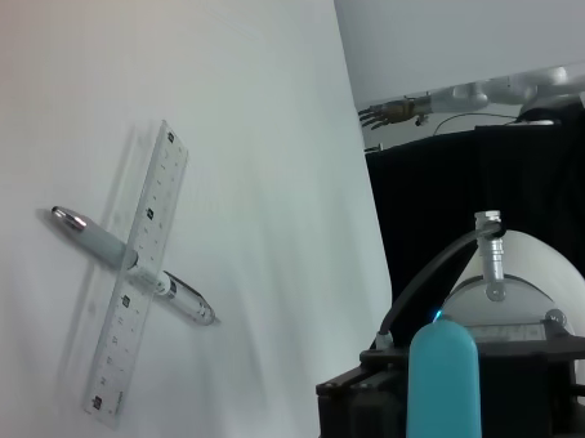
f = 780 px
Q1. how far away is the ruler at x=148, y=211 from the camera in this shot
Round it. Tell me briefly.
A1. The distance between the lens and the ruler at x=148, y=211 is 39 centimeters.

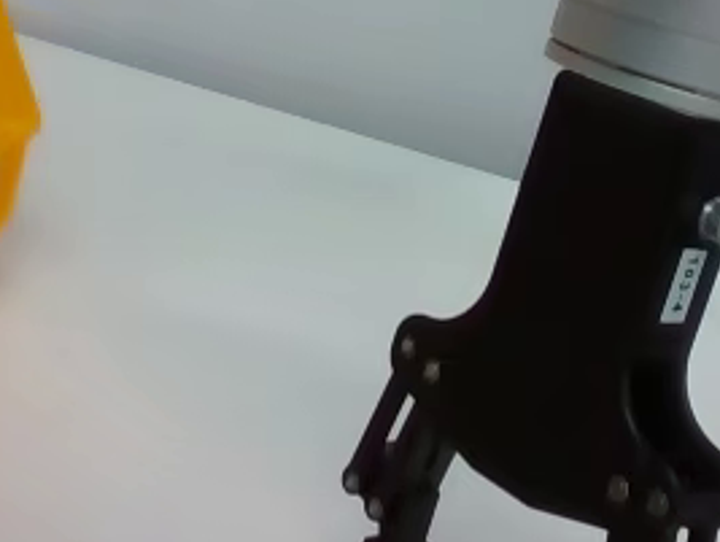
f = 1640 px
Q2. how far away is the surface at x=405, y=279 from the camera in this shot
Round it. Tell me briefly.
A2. The distance between the lens and the surface at x=405, y=279 is 65 centimeters.

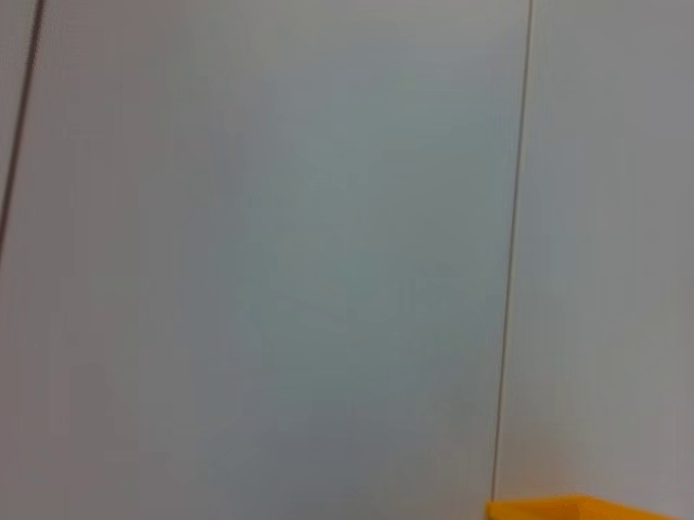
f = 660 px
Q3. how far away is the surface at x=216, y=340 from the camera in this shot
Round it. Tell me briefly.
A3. The distance between the lens and the surface at x=216, y=340 is 40 centimeters.

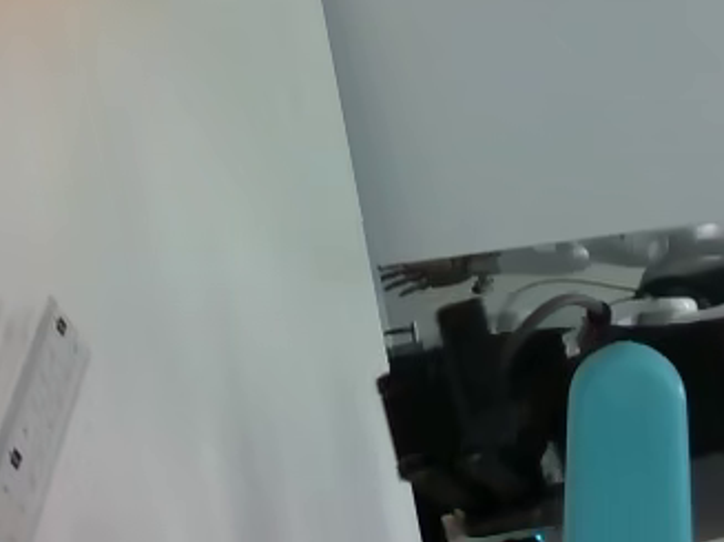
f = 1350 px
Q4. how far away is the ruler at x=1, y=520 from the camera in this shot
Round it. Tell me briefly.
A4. The distance between the lens and the ruler at x=1, y=520 is 38 centimeters.

